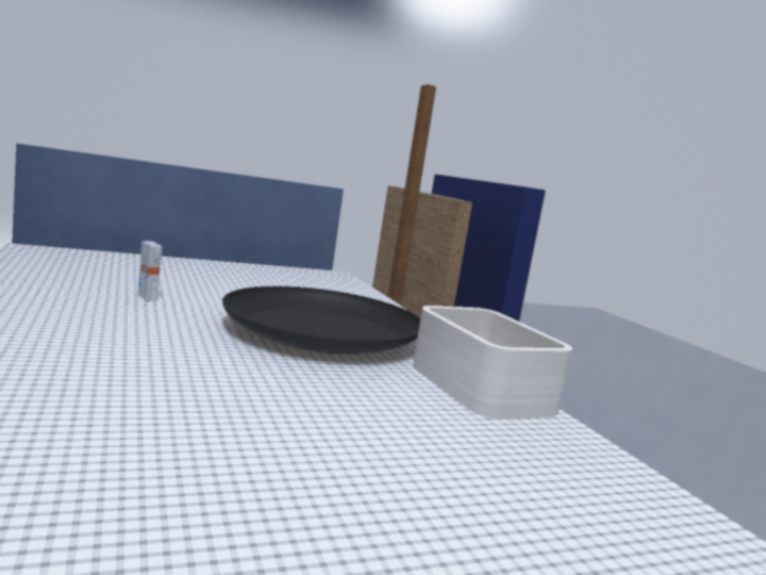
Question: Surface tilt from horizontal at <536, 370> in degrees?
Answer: approx. 90°

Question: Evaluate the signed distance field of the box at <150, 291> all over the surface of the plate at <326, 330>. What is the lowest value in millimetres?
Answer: approx. 86 millimeters

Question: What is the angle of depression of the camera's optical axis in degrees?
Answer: approx. 11°

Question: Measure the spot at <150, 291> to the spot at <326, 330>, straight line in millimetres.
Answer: approx. 202 millimeters

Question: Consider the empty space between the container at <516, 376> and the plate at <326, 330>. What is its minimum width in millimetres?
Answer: approx. 5 millimeters

